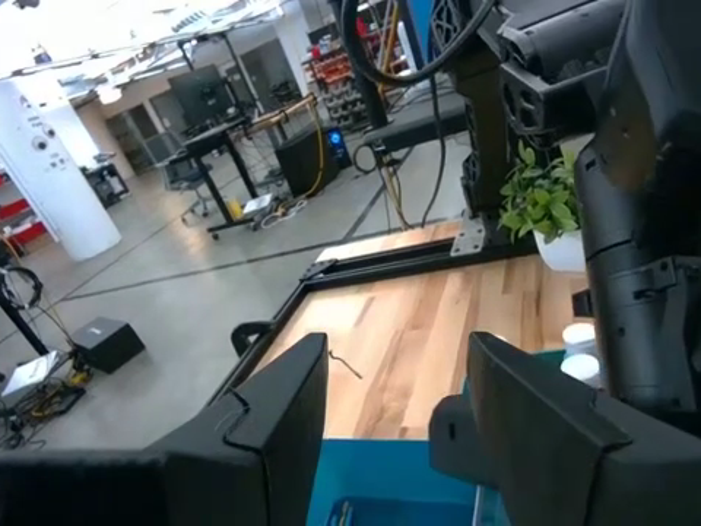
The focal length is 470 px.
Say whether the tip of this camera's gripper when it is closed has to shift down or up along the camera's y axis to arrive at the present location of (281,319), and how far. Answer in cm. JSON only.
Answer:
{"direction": "down", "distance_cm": 7.4}

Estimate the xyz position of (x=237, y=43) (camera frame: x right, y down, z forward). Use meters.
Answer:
(-1.339, -2.599, 5.611)

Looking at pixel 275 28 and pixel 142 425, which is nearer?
pixel 142 425

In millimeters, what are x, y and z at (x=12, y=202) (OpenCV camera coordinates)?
(-3507, -629, 4910)

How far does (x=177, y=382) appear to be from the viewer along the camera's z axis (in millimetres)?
2650

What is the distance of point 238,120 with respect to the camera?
478.4cm

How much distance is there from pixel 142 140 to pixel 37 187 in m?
1.392

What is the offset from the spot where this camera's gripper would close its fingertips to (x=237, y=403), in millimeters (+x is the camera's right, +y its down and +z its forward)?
(-28, 1, -39)

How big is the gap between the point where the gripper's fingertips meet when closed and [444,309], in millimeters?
578

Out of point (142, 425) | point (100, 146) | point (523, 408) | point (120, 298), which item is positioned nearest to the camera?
point (523, 408)

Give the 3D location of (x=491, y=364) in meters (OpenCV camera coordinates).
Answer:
(0.027, 0.019, 0.090)

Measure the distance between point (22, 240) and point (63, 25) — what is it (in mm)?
2324

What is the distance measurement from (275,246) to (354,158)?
1777mm

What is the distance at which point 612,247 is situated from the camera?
0.608 ft

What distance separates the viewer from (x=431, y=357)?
588 mm

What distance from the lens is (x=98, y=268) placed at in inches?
196.56

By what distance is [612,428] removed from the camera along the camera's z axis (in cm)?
6.2

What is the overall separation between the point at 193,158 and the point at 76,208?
133.9cm

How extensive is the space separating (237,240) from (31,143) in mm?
2175

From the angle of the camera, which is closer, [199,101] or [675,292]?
[675,292]

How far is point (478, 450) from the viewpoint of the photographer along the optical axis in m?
0.149

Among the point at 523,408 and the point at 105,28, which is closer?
the point at 523,408

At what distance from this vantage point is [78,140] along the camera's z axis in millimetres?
5307

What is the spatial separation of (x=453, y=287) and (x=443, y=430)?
0.557 m

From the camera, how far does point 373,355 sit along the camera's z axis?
0.639 m

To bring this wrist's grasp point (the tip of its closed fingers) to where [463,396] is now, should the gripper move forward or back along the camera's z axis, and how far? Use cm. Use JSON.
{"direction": "forward", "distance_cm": 6.0}

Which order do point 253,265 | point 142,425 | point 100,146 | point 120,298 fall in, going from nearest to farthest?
1. point 142,425
2. point 253,265
3. point 120,298
4. point 100,146
